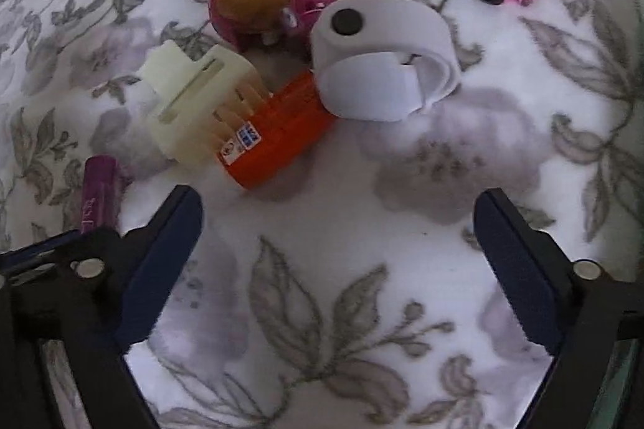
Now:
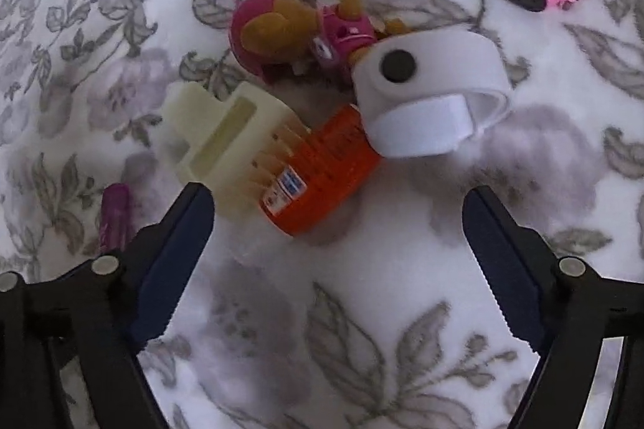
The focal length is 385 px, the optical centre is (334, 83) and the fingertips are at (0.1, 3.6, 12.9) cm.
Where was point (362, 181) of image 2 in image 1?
[314, 140]
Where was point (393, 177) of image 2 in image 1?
[344, 140]
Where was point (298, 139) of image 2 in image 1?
[259, 99]
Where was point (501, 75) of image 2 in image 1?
[446, 44]
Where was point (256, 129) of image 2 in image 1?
[221, 84]
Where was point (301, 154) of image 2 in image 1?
[260, 112]
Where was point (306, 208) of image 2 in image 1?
[260, 162]
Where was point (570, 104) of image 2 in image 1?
[520, 90]
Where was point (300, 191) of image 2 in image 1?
[255, 143]
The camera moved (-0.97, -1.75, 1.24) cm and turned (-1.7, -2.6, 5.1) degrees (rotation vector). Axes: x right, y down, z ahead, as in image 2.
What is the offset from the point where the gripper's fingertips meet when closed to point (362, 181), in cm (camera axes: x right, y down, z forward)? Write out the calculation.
Match in image 1: (314, 140)
Lens distortion: small
Corrected for the turn = (314, 140) rotated by (1.7, 2.6, -5.1) degrees = (336, 129)
Shift in y = 129 - 181 = -52 px
Pixels from centre = 129 - 83 = 46 px
Depth = (focal length * move down - pixels from centre * move ahead) / shift = (385 * (-1.75) - 46 * 1.24) / (-52) = (-673.75 - 57.04) / (-52) = -730.79 / (-52) = 14.1 cm
Right of the camera = (x - centre x) * depth / focal length = (362 - 334) * 14.1 / 385 = 1.0 cm
Down from the camera = (y - centre y) * depth / focal length = (181 - 83) * 14.1 / 385 = 3.6 cm
Offset = (right, down, depth) - fingertips = (1.0, 3.6, 14.1) - (0.1, 3.6, 12.9) = (0.9, 0.0, 1.2) cm
Between the fingers? maybe
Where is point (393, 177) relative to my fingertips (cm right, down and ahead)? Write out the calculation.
Match in image 1: (344, 140)
Lens distortion: small
Corrected for the turn = (344, 140) rotated by (1.7, 2.6, -5.1) degrees = (366, 127)
Shift in y = 127 - 177 = -50 px
Pixels from centre = 127 - 83 = 44 px
Depth = (focal length * move down - pixels from centre * move ahead) / shift = (385 * (-1.75) - 44 * 1.24) / (-50) = (-673.75 - 54.56) / (-50) = -728.31 / (-50) = 14.6 cm
Right of the camera = (x - centre x) * depth / focal length = (393 - 334) * 14.6 / 385 = 2.2 cm
Down from the camera = (y - centre y) * depth / focal length = (177 - 83) * 14.6 / 385 = 3.6 cm
Offset = (right, down, depth) - fingertips = (2.2, 3.6, 14.6) - (0.1, 3.6, 12.9) = (2.1, 0.0, 1.7) cm
Between the fingers? no
